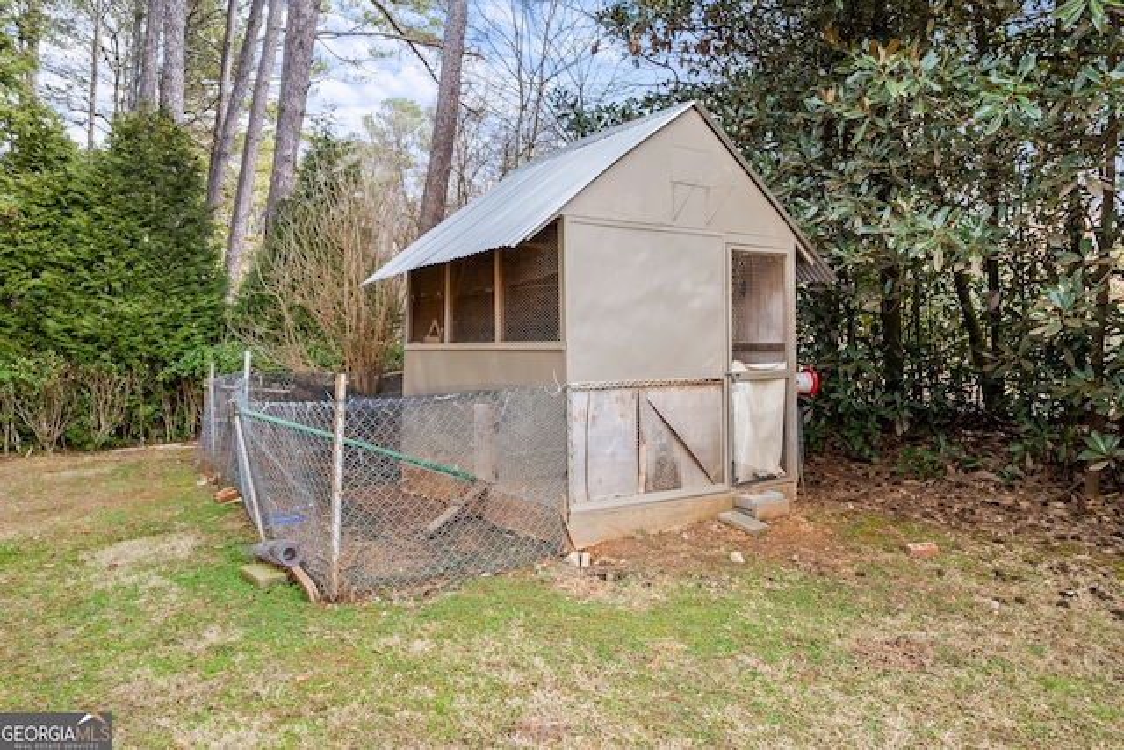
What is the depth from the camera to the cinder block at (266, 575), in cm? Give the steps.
Opposite edges: (240, 575), (288, 576)
True size across the line of sight ≈ 30.1 cm
Size in pixels = √((288 − 240)² + (576 − 575)²) = 48 px
Focal length ≈ 650 px
Depth = focal length × true size ÷ size in pixels = 650 × 30.1 ÷ 48 = 407.6 cm
